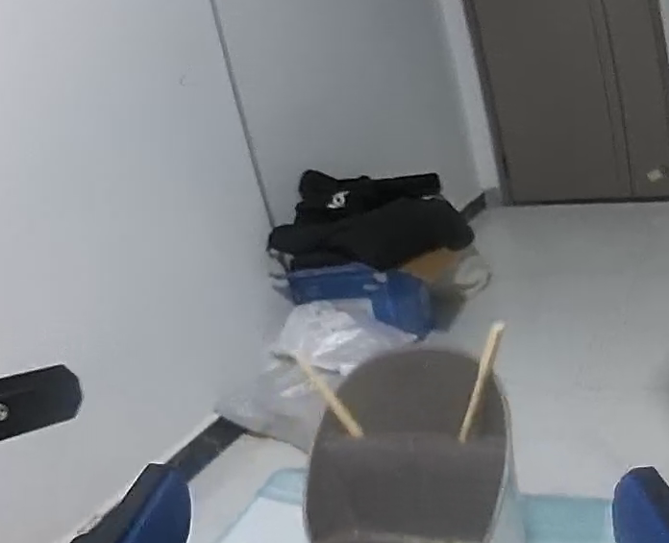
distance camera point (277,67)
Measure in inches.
63.1 in
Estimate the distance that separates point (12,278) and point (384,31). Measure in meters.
1.583 m
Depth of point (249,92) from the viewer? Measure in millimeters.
1512 mm
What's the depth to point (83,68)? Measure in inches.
43.6 in
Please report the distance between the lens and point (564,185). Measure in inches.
99.8 in
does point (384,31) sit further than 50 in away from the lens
yes
